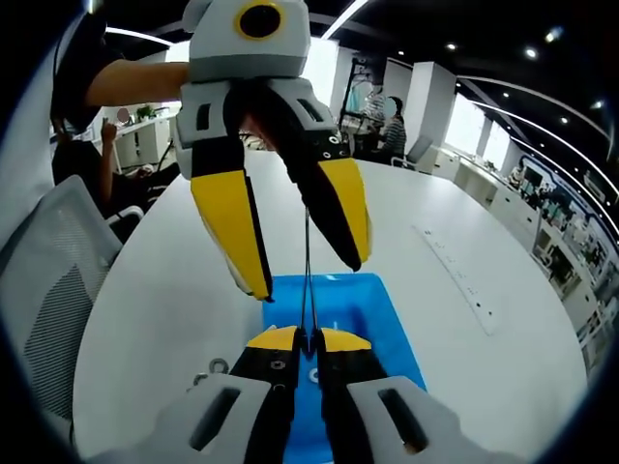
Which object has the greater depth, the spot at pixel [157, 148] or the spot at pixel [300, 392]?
spot at pixel [157, 148]

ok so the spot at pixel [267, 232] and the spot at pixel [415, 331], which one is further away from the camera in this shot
spot at pixel [267, 232]

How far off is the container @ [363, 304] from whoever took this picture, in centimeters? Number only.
22.2

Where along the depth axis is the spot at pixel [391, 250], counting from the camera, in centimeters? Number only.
33.3

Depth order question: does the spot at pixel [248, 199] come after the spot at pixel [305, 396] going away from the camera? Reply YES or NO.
NO

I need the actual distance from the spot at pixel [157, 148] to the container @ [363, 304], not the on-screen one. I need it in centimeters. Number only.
349.3

